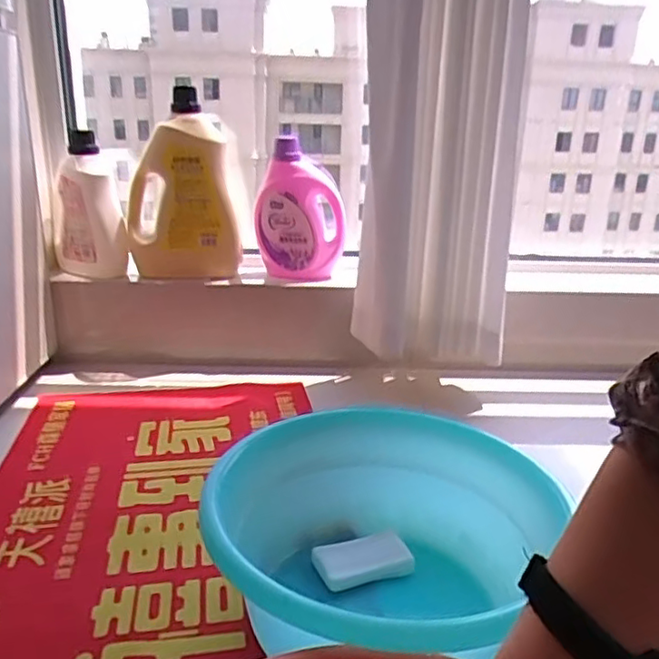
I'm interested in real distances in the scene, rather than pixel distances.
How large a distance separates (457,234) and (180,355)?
705 mm

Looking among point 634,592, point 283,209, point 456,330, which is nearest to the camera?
point 634,592

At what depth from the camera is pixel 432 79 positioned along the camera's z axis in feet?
3.353

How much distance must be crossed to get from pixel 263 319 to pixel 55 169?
0.553 meters

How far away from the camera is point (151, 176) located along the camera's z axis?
1.369 metres

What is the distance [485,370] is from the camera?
1.380 m

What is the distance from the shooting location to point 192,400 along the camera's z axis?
1.211 meters

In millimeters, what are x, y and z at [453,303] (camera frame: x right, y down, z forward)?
(230, -48, 1168)

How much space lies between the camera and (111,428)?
1120 mm

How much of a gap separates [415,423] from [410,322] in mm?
367

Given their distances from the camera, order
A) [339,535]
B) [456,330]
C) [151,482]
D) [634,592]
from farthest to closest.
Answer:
[456,330], [151,482], [339,535], [634,592]

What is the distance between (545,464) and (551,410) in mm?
343

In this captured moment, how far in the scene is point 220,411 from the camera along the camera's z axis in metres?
1.161

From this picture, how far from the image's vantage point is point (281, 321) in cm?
143.2

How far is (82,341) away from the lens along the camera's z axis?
147.6cm

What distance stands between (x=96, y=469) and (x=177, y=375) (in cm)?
38.9

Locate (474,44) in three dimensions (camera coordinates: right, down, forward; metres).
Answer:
(0.233, -0.459, 1.012)

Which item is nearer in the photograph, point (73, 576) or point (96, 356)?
point (73, 576)

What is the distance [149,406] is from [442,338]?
573 millimetres

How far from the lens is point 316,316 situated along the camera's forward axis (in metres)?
1.424

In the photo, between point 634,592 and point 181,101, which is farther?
point 181,101

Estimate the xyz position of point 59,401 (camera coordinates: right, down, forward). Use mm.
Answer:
(-525, 140, 1226)

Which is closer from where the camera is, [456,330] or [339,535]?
[339,535]
